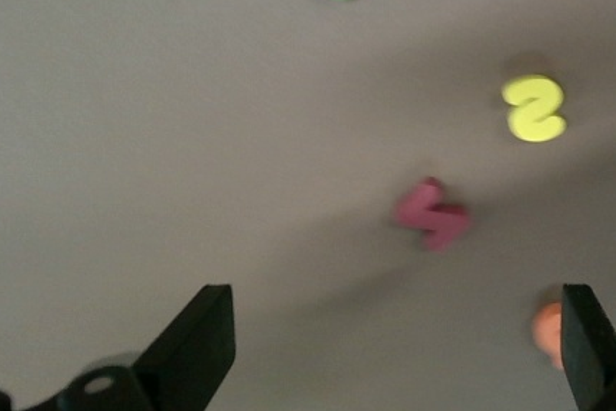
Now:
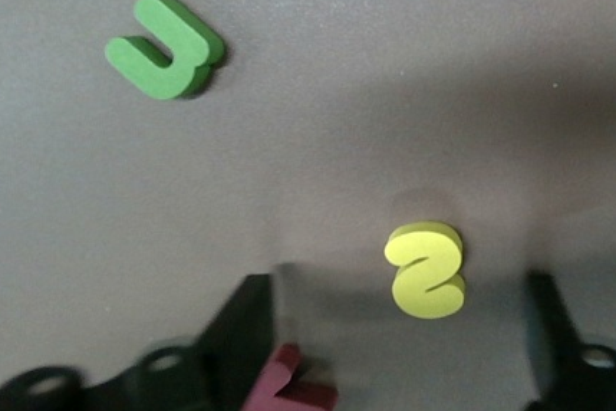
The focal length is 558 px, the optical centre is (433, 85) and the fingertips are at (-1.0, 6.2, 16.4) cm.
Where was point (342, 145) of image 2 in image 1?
[467, 25]
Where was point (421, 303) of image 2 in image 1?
[532, 131]
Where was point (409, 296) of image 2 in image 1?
[524, 126]
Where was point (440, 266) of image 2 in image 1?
[546, 103]
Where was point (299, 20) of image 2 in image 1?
out of view
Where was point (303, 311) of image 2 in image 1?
[442, 150]
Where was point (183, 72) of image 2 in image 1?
out of view
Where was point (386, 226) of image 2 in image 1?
[501, 80]
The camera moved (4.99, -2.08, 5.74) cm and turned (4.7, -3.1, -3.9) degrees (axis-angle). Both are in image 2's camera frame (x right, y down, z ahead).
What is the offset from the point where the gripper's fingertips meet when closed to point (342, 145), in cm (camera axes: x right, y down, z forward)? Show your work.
Same point in image 1: (467, 25)
Lens distortion: small
Without the rotation = (467, 25) rotated by (-4.7, 3.1, 3.9) degrees = (500, 74)
Parallax in x = 500 - 342 = 158 px
Pixels from centre = 500 - 433 = 67 px
Depth = (focal length × move right - pixels from centre × move ahead) / parallax = (558 × 4.99 - 67 × 5.74) / 158 = (2784.42 - 384.58) / 158 = 2399.84 / 158 = 15.2 cm
Right of the camera = (x - centre x) × depth / focal length = (342 - 433) × 15.2 / 558 = -2.5 cm
Down from the camera = (y - centre y) × depth / focal length = (145 - 85) × 15.2 / 558 = 1.6 cm
From the fingertips = (right, down, depth) - fingertips = (-2.5, 1.6, 15.2) - (-1.0, 6.2, 16.4) = (-1.5, -4.6, -1.2) cm
Between the fingers? no
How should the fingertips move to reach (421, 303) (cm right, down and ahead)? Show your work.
Same point in image 1: (532, 131)
Lens distortion: small
Without the rotation = (532, 131) rotated by (-4.7, 3.1, 3.9) degrees = (560, 186)
Parallax in x = 560 - 421 = 139 px
Pixels from centre = 560 - 433 = 127 px
Depth = (focal length × move right - pixels from centre × move ahead) / parallax = (558 × 4.99 - 127 × 5.74) / 139 = (2784.42 - 728.98) / 139 = 2055.44 / 139 = 14.8 cm
Right of the camera = (x - centre x) × depth / focal length = (421 - 433) × 14.8 / 558 = -0.3 cm
Down from the camera = (y - centre y) × depth / focal length = (303 - 85) × 14.8 / 558 = 5.8 cm
From the fingertips = (right, down, depth) - fingertips = (-0.3, 5.8, 14.8) - (-1.0, 6.2, 16.4) = (0.7, -0.4, -1.6) cm
Between the fingers? yes
